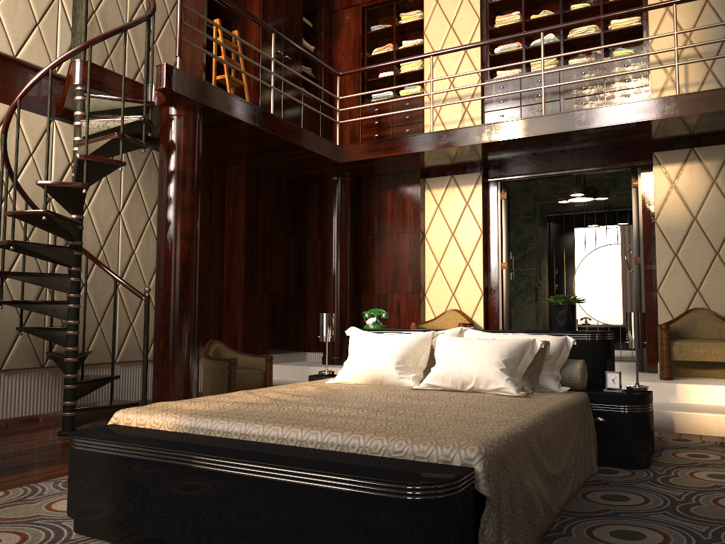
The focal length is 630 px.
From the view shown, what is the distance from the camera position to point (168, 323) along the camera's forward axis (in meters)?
4.25

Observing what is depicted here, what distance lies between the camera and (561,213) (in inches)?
297

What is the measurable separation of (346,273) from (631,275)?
3.32 metres

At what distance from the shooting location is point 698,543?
201 centimetres

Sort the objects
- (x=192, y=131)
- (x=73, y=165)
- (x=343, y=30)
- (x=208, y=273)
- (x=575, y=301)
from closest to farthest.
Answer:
(x=575, y=301), (x=73, y=165), (x=192, y=131), (x=208, y=273), (x=343, y=30)

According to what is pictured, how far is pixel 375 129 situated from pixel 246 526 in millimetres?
5493

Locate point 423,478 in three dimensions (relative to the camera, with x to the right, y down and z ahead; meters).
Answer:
(0.15, 0.51, 1.54)

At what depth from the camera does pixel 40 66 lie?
4.42m

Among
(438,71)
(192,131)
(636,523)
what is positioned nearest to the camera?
(636,523)

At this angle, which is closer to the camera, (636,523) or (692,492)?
(636,523)

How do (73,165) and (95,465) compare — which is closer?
(95,465)

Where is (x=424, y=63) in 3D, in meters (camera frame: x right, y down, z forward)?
(0.63, -2.13, 6.42)

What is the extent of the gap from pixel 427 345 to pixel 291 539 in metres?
1.65

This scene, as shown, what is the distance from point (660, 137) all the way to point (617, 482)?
3340mm

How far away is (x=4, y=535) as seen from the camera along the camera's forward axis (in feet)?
6.74

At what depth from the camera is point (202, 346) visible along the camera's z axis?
5731 mm

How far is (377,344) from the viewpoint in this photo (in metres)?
3.18

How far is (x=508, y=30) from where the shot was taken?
247 inches

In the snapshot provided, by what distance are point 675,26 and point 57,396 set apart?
5242 mm

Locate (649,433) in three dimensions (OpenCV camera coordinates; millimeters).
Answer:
(1385, 780, 3028)

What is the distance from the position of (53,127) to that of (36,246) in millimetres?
1212

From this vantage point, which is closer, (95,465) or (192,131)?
(95,465)

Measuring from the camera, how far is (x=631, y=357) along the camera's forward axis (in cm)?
694
